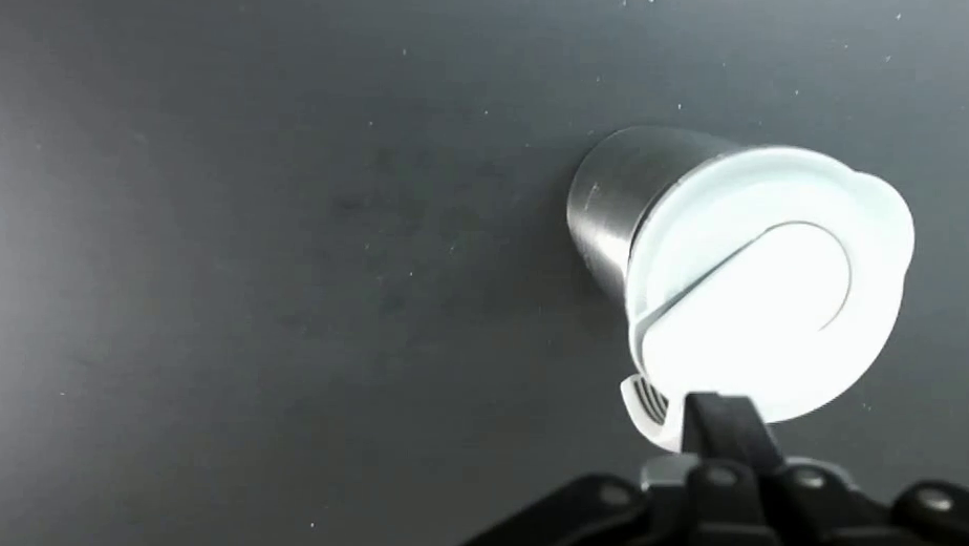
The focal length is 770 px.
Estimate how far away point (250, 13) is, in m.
0.411
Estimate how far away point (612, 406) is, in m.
0.502
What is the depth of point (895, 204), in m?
0.230
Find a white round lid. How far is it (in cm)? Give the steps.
Position in the image: (777, 237)
Edges: (632, 258), (899, 304)
Size in the image = sqrt((899 - 632)^2 + (304 - 258)^2) = 271 px
Physical size: about 8.4 cm
Depth = focal length * physical size / size in the image = 770 * 8.4 / 271 = 23.9 cm
